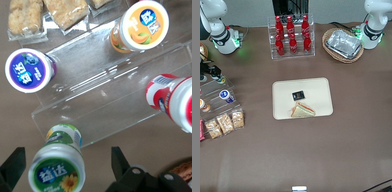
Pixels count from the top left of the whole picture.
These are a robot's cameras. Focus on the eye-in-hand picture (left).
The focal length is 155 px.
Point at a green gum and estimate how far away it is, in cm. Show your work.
Position in the image: (57, 168)
Edges: (34, 158), (82, 158)
Size in the image = 82 - 34 = 48 px
Actual size ~ 4.7 cm
Depth = focal length * actual size / size in the image = 155 * 4.7 / 48 = 15.2 cm
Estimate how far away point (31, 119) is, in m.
0.38
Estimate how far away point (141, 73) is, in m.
0.21
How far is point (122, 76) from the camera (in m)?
0.21
